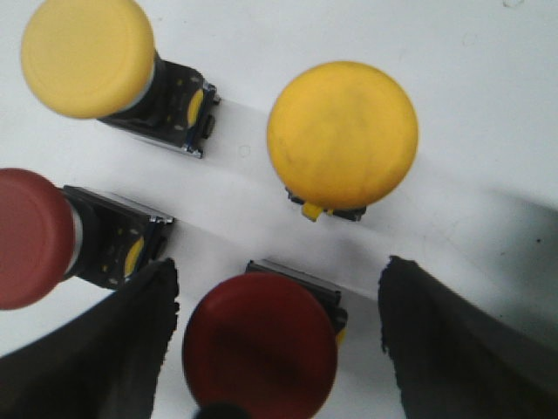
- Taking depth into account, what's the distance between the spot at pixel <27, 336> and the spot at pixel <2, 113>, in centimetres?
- approximately 10.4 centimetres
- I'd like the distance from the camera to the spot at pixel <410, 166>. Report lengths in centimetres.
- approximately 10.8 centimetres
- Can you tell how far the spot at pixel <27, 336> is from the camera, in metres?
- approximately 0.192 metres
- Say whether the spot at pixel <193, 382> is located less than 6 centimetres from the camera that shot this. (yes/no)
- no
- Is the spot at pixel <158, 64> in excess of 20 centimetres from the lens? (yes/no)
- no
